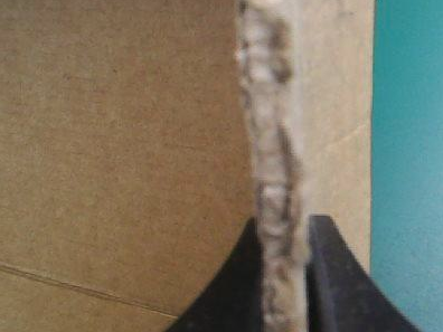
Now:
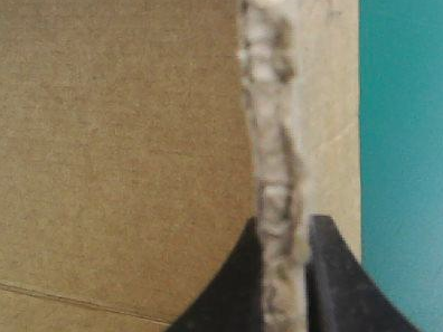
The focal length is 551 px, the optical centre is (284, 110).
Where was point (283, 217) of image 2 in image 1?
moved
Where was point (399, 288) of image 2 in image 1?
[385, 214]
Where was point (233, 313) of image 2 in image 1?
on the gripper
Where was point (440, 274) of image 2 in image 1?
[420, 199]
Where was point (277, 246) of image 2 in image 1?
moved
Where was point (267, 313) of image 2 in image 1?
on the gripper
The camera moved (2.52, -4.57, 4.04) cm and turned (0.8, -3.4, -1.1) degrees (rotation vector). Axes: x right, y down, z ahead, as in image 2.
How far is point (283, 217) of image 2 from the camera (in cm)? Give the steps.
Match in image 1: it moved, so can't triangulate
Depth by eye ~ 9.1 cm
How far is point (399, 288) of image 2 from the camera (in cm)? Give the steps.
Match in image 1: (385, 214)
Lens distortion: small
Corrected for the turn = (385, 214) rotated by (-0.8, 3.4, 1.1) degrees = (417, 226)
Shift in y = 226 - 288 = -62 px
Pixels from centre = 226 - 110 = 116 px
Depth = (focal length * move down - pixels from centre * move ahead) / shift = (551 * (-4.57) - 116 * 4.04) / (-62) = (-2518.07 - 468.64) / (-62) = -2986.71 / (-62) = 48.2 cm
